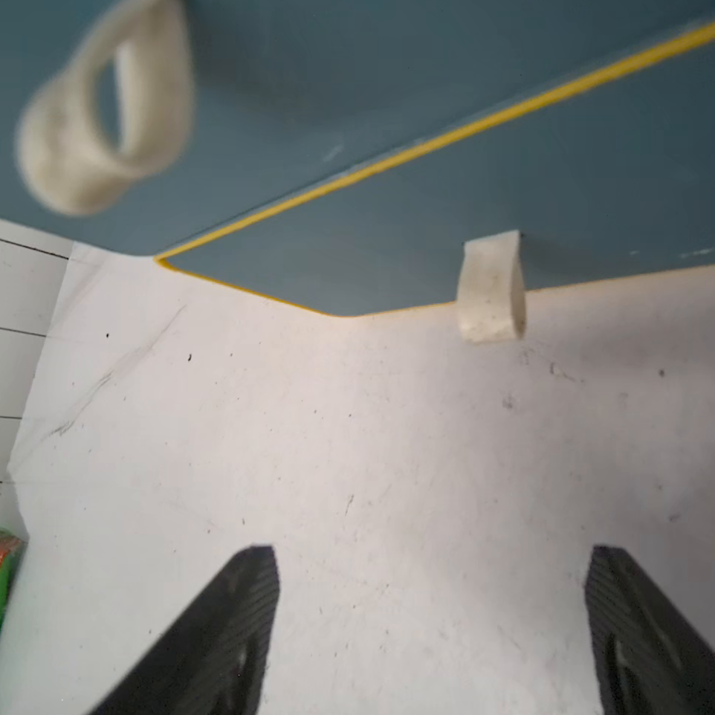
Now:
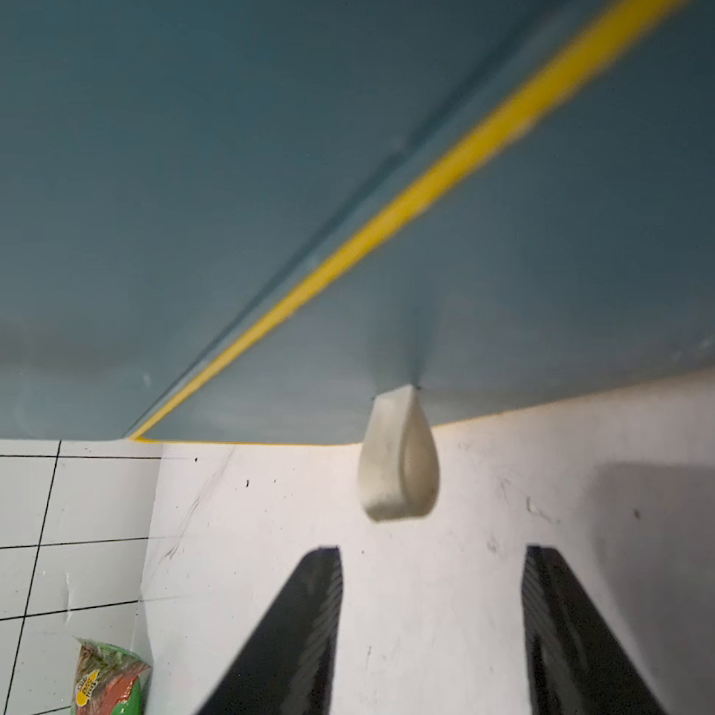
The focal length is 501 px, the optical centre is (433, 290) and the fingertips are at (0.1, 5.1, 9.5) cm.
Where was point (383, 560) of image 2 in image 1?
[376, 420]
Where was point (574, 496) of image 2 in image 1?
[601, 361]
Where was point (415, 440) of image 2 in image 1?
[519, 277]
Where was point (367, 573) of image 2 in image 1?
[354, 433]
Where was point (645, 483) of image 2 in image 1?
[673, 349]
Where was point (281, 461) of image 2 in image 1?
[243, 335]
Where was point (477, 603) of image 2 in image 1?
[489, 450]
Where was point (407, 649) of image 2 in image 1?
[399, 492]
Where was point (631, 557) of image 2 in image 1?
[653, 407]
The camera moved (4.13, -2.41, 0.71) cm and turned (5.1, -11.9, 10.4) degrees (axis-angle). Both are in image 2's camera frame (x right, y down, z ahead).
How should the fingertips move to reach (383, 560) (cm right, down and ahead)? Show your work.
Match in image 1: (376, 420)
Lens distortion: small
With the camera's turn undone = (376, 420) rotated by (-5.1, 11.9, -10.4) degrees = (509, 468)
Parallax in x = 509 - 383 = 126 px
Pixels from centre = 509 - 433 = 76 px
Depth = (focal length * move right - pixels from centre * move ahead) / parallax = (501 * 4.13 - 76 * 0.71) / 126 = (2069.13 - 53.96) / 126 = 2015.17 / 126 = 16.0 cm
Right of the camera ~ -1.6 cm
Down from the camera ~ 8.0 cm
Offset = (right, down, depth) - fingertips = (-1.6, 8.0, 16.0) - (0.1, 5.1, 9.5) = (-1.7, 2.9, 6.5) cm
Is that point where the fingertips would close? no
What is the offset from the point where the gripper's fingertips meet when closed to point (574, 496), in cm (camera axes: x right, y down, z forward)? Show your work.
Match in image 1: (601, 361)
Lens distortion: small
With the camera's turn undone = (601, 361) rotated by (-5.1, 11.9, -10.4) degrees = (747, 371)
Parallax in x = 747 - 574 = 173 px
Pixels from centre = 747 - 433 = 314 px
Depth = (focal length * move right - pixels from centre * move ahead) / parallax = (501 * 4.13 - 314 * 0.71) / 173 = (2069.13 - 222.94) / 173 = 1846.19 / 173 = 10.7 cm
Right of the camera ~ 3.0 cm
Down from the camera ~ 4.1 cm
Offset = (right, down, depth) - fingertips = (3.0, 4.1, 10.7) - (0.1, 5.1, 9.5) = (2.9, -1.0, 1.2) cm
Is that point where the fingertips would close? no
